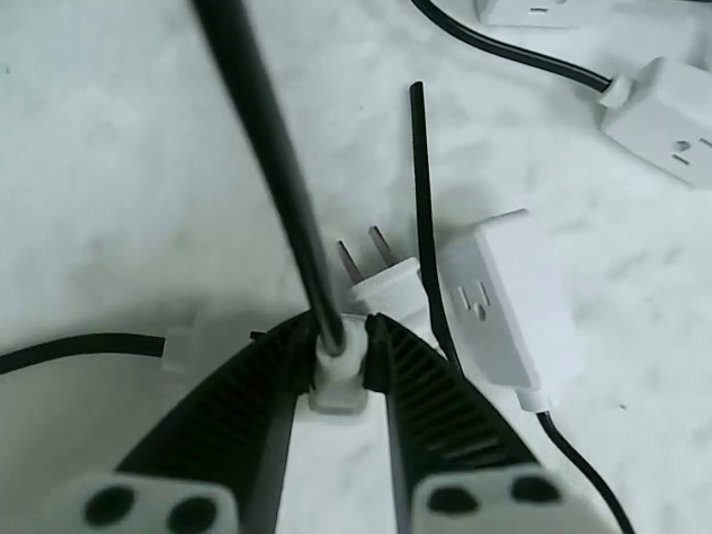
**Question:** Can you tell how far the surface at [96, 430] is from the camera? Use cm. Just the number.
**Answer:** 14.0

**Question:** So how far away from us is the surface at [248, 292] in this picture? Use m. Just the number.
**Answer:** 0.153

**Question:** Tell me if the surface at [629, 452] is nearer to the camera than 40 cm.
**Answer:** Yes.

